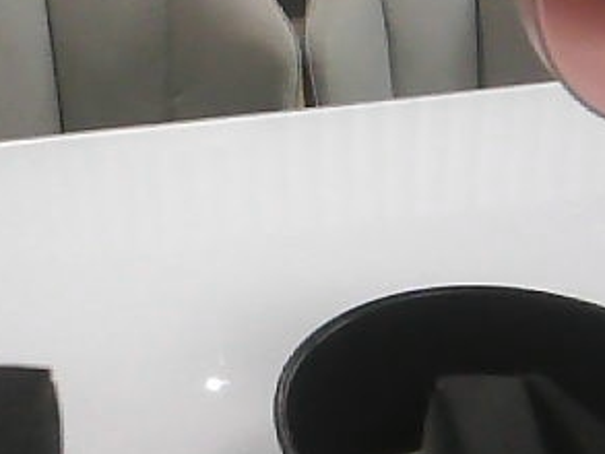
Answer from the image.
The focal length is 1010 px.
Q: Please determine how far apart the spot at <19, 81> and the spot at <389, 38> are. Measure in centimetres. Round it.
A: 41 cm
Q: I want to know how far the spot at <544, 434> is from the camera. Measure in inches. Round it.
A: 4 in
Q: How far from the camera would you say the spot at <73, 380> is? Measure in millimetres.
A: 534 mm
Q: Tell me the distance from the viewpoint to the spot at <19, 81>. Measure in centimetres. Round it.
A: 105 cm
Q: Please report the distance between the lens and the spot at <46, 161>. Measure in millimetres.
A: 784 mm
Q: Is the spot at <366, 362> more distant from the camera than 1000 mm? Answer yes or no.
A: no
